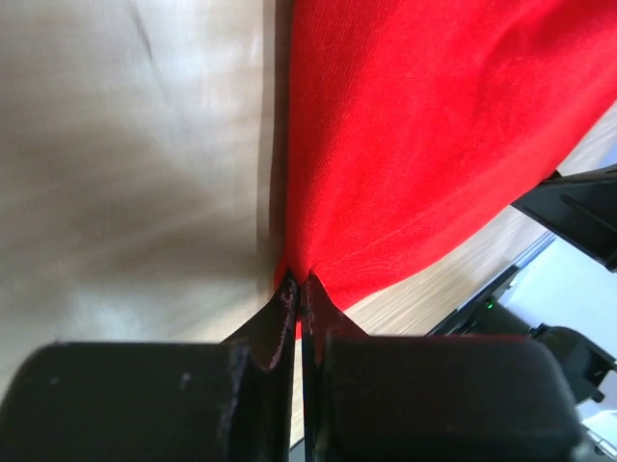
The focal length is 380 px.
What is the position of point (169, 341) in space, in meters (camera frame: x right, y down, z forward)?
(-0.047, 0.036, 0.127)

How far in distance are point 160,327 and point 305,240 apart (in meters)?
0.055

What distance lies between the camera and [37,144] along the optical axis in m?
0.069

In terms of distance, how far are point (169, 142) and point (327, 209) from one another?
0.059 m

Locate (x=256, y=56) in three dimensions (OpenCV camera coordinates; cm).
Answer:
(-1.2, -4.1, 8.8)

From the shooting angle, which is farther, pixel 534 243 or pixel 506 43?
pixel 534 243

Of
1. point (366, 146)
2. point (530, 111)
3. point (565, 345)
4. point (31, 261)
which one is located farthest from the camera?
point (565, 345)

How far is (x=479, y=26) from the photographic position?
12.8 centimetres

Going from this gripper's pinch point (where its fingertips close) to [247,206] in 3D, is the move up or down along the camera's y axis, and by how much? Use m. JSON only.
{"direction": "up", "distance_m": 0.026}

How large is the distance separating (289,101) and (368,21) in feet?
0.092

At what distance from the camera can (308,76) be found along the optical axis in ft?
0.322

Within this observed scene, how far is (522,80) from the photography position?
16.6 centimetres

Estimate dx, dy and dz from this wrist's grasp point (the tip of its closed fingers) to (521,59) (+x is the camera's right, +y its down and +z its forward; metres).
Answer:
(0.093, -0.092, 0.009)

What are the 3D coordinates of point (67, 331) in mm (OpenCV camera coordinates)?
(-63, 25, 97)

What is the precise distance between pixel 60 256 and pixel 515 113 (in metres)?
0.191

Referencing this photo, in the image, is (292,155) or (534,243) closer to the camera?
(292,155)

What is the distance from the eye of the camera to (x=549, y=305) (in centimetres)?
74.0

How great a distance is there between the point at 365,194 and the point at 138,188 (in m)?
0.083

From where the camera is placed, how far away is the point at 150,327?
0.384 ft

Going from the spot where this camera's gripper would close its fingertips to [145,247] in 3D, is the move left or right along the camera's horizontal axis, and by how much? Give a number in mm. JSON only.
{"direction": "left", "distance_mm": 39}

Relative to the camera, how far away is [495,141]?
0.183 meters

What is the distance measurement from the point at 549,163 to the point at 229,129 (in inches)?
9.54

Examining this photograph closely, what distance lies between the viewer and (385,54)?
107 millimetres

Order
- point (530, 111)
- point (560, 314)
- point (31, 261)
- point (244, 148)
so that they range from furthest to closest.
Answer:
point (560, 314), point (530, 111), point (244, 148), point (31, 261)

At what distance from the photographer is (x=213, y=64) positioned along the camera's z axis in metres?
0.082

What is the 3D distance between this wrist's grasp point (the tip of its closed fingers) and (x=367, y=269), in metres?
0.043

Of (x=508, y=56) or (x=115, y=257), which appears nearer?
(x=115, y=257)
